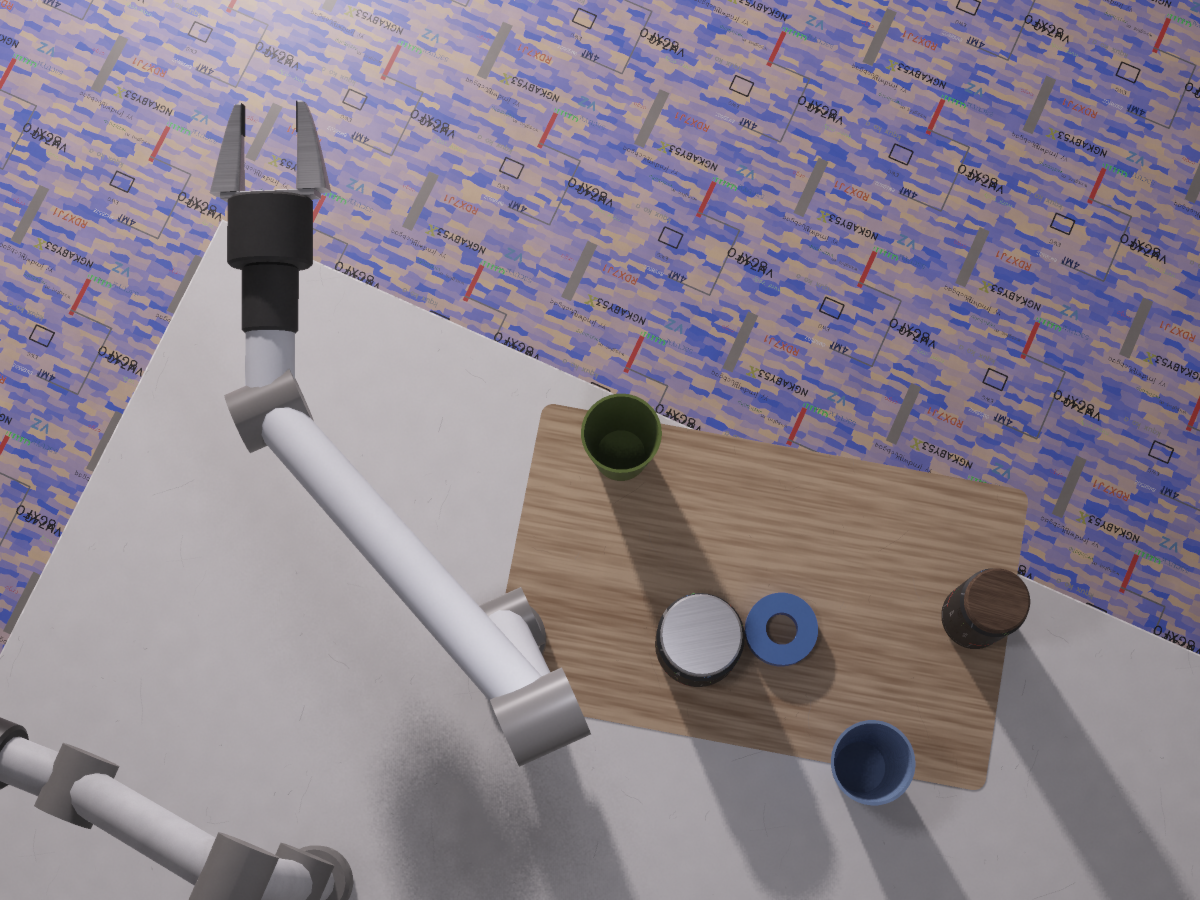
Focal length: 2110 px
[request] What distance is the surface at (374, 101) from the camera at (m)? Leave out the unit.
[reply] 2.97
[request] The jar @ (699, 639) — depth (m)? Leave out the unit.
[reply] 2.01
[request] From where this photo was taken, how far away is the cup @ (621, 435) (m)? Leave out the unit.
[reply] 2.15
